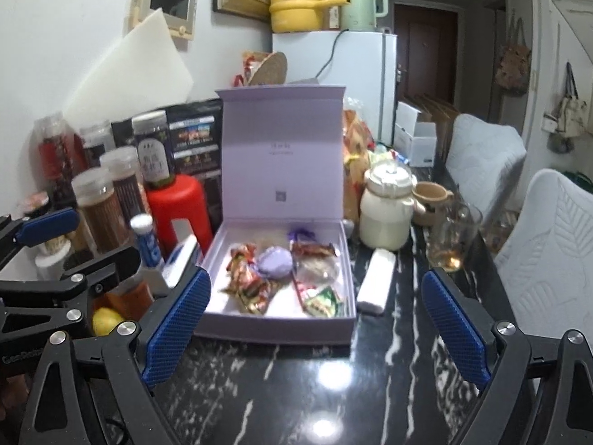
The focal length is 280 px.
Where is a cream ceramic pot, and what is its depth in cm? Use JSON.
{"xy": [386, 205], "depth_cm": 45.7}
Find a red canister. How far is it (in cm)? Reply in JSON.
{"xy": [182, 199], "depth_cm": 39.3}
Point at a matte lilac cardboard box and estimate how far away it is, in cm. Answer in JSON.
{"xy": [280, 134], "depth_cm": 48.9}
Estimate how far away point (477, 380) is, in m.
0.060
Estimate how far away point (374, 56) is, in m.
0.995
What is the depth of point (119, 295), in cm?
29.3
